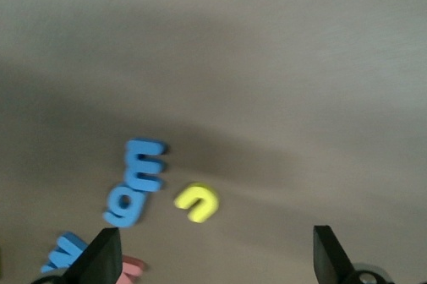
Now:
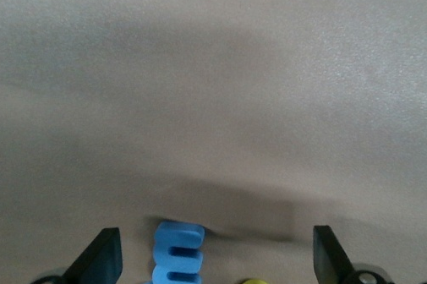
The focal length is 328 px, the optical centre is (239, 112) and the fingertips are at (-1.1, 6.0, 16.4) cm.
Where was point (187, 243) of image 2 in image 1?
[152, 152]
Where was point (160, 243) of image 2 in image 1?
[130, 151]
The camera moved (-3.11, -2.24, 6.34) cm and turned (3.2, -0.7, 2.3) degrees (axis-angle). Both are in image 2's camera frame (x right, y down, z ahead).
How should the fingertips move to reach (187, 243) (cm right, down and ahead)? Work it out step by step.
Match in image 1: (152, 152)
Lens distortion: small
With the camera's turn undone = (152, 152) rotated by (-3.2, 0.7, -2.3) degrees = (158, 174)
Parallax in y = 174 - 243 = -69 px
Pixels from centre = 174 - 112 = 62 px
Depth = (focal length * move down - pixels from centre * move ahead) / parallax = (328 * (-2.24) - 62 * 6.34) / (-69) = (-734.72 - 393.08) / (-69) = -1127.8 / (-69) = 16.3 cm
Right of the camera = (x - centre x) * depth / focal length = (187 - 239) * 16.3 / 328 = -2.6 cm
Down from the camera = (y - centre y) * depth / focal length = (243 - 112) * 16.3 / 328 = 6.5 cm
From the fingertips = (right, down, depth) - fingertips = (-2.6, 6.5, 16.3) - (-1.1, 6.0, 16.4) = (-1.5, 0.5, -0.1) cm
Between the fingers? yes
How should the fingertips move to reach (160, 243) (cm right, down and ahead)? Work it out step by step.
Match in image 1: (130, 151)
Lens distortion: small
With the camera's turn undone = (130, 151) rotated by (-3.2, 0.7, -2.3) degrees = (136, 174)
Parallax in y = 174 - 243 = -69 px
Pixels from centre = 174 - 112 = 62 px
Depth = (focal length * move down - pixels from centre * move ahead) / parallax = (328 * (-2.24) - 62 * 6.34) / (-69) = (-734.72 - 393.08) / (-69) = -1127.8 / (-69) = 16.3 cm
Right of the camera = (x - centre x) * depth / focal length = (160 - 239) * 16.3 / 328 = -3.9 cm
Down from the camera = (y - centre y) * depth / focal length = (243 - 112) * 16.3 / 328 = 6.5 cm
From the fingertips = (right, down, depth) - fingertips = (-3.9, 6.5, 16.3) - (-1.1, 6.0, 16.4) = (-2.8, 0.5, -0.1) cm
Between the fingers? maybe
